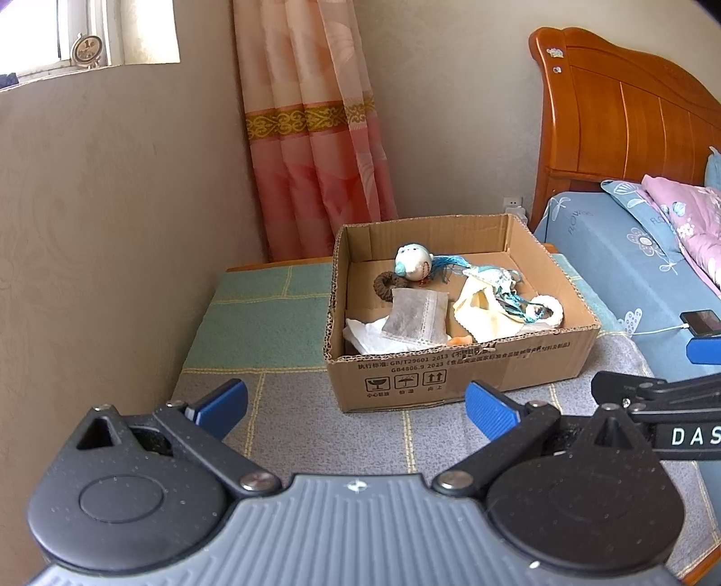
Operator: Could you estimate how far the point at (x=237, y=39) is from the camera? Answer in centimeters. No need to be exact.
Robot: roughly 54 cm
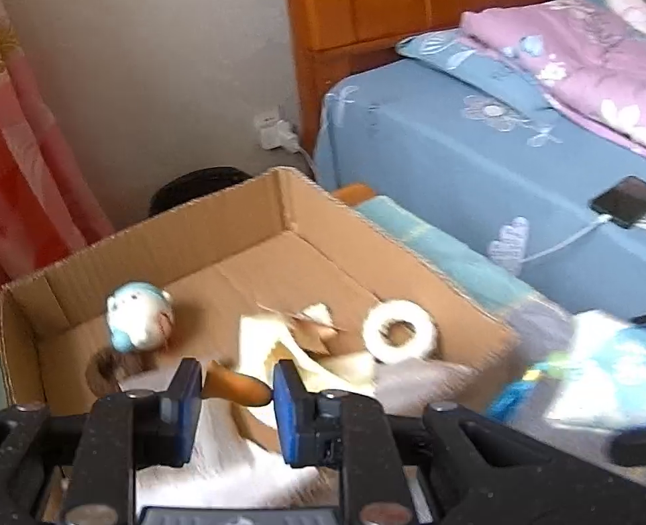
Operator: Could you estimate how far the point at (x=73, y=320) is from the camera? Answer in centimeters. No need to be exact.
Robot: roughly 36 cm
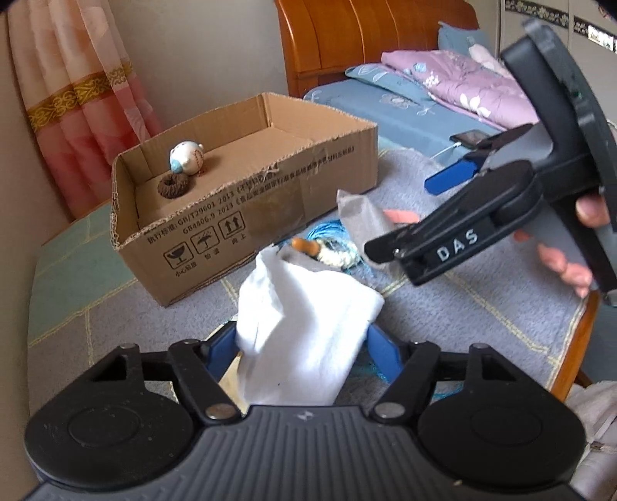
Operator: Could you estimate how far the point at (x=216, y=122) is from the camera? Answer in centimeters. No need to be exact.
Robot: roughly 39 cm
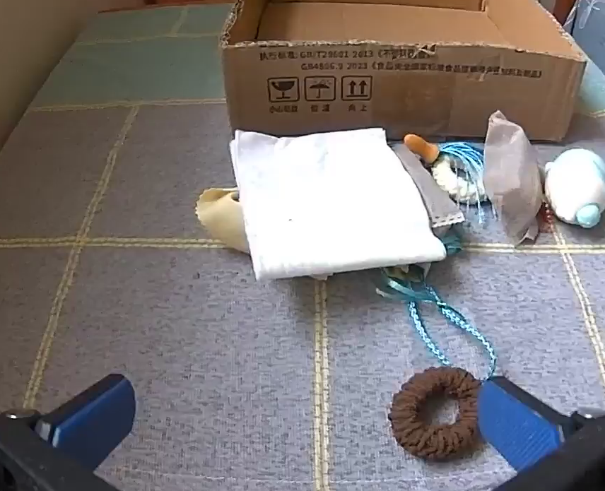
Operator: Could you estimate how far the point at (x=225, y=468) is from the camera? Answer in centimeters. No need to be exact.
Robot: roughly 21 cm
